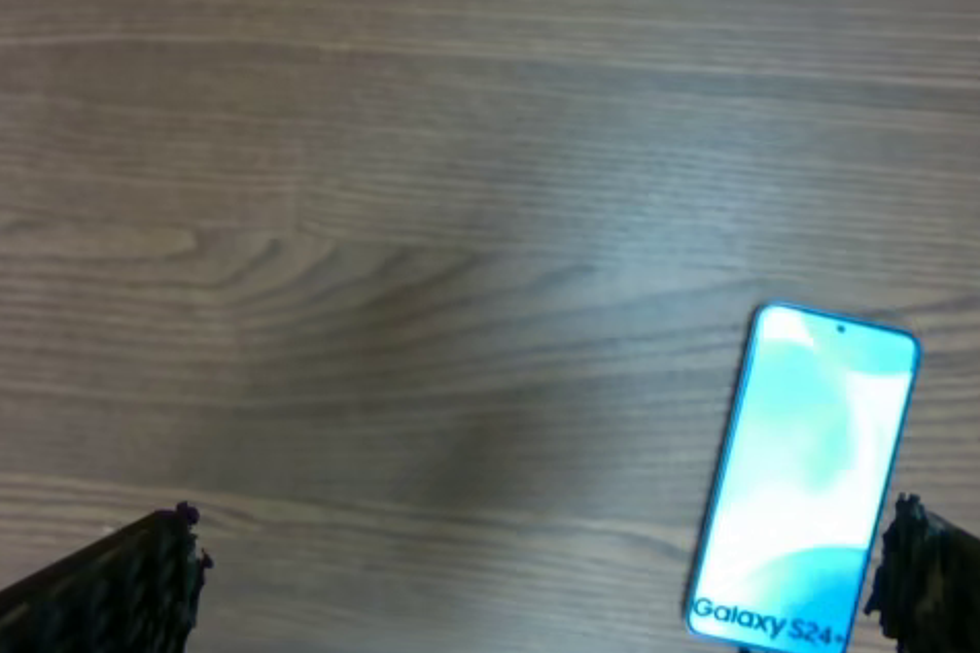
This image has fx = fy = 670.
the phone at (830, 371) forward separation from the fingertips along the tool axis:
7.4 inches.
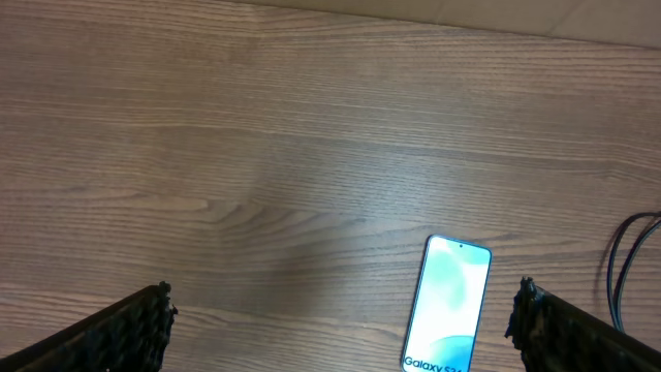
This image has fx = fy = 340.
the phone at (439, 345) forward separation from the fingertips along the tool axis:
7.4 inches.
